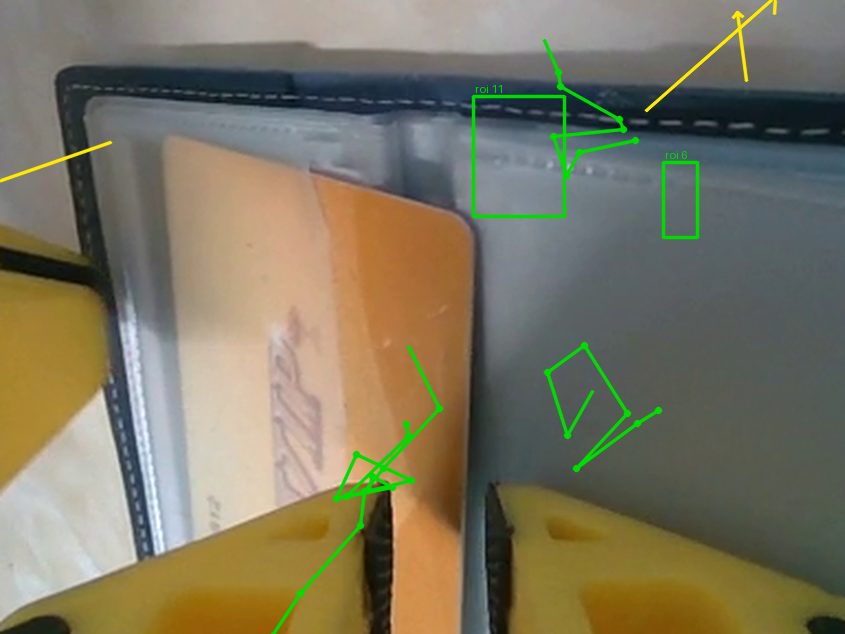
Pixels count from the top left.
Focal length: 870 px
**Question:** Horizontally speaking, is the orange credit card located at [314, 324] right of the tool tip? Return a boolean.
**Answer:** false

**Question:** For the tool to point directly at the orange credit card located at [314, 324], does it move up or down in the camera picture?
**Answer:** up

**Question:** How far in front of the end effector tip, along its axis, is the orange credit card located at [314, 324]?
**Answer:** approx. 23mm

